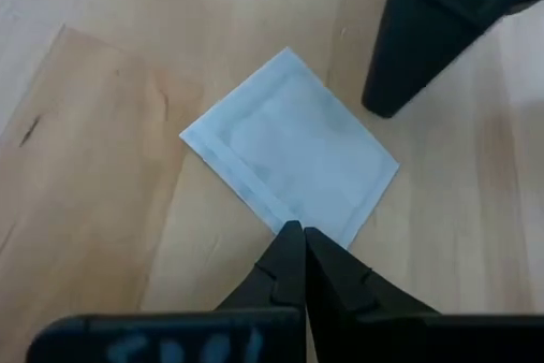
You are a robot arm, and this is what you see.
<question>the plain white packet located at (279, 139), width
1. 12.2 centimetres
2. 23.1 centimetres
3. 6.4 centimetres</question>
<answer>3.</answer>
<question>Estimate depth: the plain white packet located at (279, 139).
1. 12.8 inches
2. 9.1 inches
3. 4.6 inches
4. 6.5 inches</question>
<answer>3.</answer>
